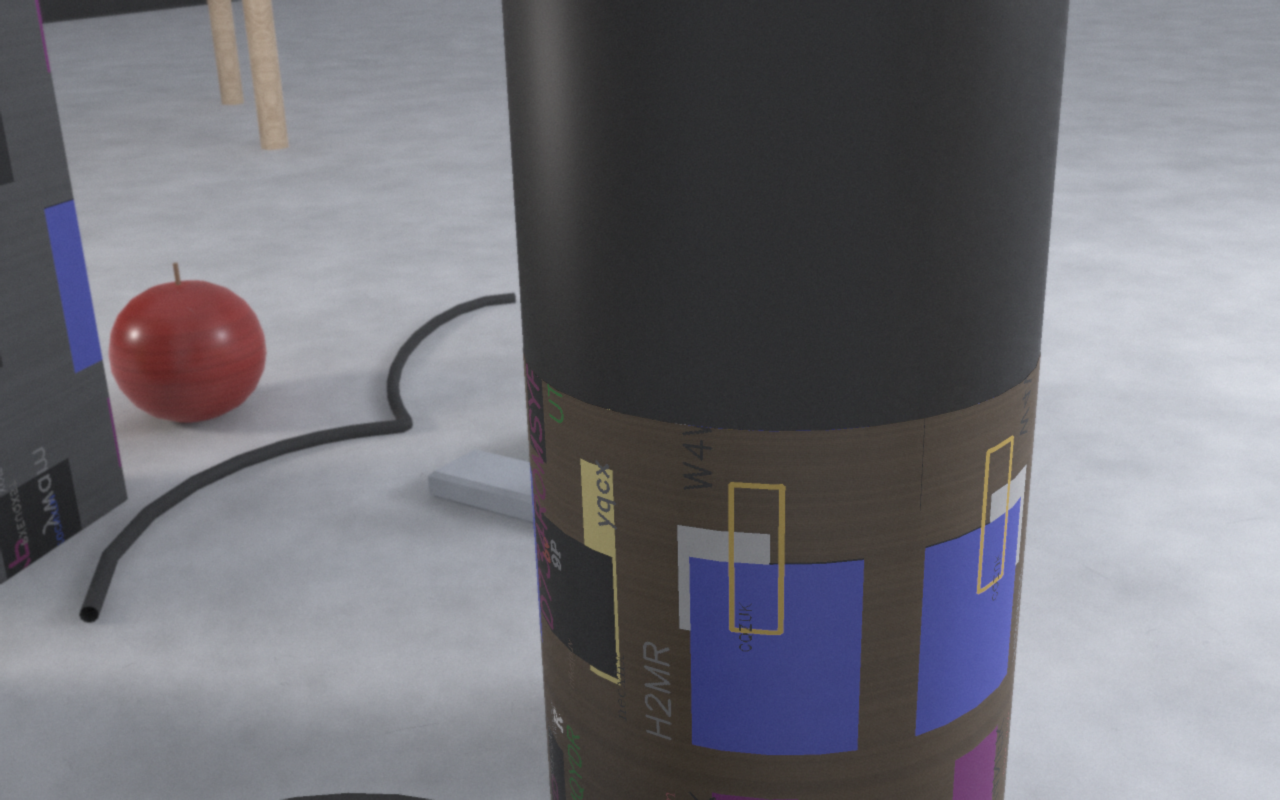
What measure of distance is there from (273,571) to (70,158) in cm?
101.4

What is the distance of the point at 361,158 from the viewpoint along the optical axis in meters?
1.297

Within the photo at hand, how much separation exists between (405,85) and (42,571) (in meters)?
1.430

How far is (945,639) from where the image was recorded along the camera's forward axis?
0.208m

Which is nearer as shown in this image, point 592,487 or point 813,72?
point 813,72

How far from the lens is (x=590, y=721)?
0.224m

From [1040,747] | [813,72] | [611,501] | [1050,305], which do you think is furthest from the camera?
[1050,305]

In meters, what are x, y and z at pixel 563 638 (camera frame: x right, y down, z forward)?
(-0.013, 0.041, 0.226)

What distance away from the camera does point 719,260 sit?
0.596 feet

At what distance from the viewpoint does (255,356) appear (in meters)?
0.621

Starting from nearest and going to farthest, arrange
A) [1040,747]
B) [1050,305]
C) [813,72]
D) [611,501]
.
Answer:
[813,72] < [611,501] < [1040,747] < [1050,305]

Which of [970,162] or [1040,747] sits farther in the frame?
[1040,747]

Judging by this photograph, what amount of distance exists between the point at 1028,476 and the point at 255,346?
1.546 feet

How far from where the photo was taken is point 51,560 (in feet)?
1.640

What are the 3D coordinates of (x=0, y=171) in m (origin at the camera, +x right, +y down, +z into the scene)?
(-0.226, -0.081, 0.467)

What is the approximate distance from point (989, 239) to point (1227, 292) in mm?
670

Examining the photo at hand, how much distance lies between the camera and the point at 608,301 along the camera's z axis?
0.192 meters

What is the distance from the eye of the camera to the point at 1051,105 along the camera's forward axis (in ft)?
0.637

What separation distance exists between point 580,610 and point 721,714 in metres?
0.029

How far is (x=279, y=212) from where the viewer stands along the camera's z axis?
107.2cm

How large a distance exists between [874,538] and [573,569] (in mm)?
51

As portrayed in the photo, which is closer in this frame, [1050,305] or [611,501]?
[611,501]

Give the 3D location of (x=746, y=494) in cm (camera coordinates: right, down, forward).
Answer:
(1.6, 1.4, 19.3)
